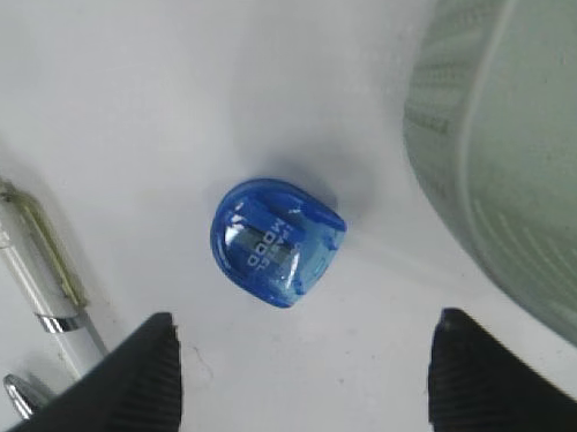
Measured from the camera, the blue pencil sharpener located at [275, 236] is 7.0 in away.
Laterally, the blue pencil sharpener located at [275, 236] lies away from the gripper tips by 0.3 in to the left.
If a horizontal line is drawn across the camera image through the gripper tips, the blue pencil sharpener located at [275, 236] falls above it.
